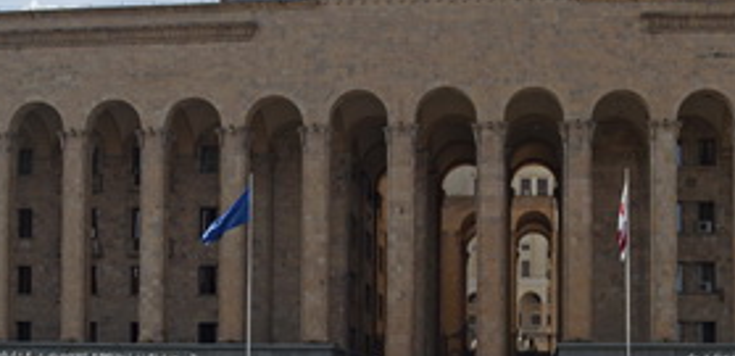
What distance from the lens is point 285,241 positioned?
208 ft

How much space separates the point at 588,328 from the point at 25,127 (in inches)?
967

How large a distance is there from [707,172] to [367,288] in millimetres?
19843

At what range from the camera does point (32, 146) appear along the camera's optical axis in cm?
6581

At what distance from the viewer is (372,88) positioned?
5845cm

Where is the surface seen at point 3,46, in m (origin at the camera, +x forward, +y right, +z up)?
(61.67, -14.05, 5.11)

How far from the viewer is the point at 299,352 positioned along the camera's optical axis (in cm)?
5799

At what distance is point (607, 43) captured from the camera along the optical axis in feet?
187

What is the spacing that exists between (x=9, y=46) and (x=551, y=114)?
2131 centimetres

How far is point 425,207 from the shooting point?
6210 centimetres

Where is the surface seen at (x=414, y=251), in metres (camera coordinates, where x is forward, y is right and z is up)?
(58.17, 1.75, -2.71)

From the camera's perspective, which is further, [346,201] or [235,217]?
[346,201]

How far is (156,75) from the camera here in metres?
60.2

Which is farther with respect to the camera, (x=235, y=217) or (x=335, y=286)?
(x=335, y=286)

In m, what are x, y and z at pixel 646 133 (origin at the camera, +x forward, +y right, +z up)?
(59.71, 10.65, 1.70)

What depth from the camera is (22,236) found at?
65.4m

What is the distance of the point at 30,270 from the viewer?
2558 inches

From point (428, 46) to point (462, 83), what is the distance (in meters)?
1.89

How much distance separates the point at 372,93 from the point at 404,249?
588 centimetres

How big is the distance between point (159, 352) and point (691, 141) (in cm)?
2203
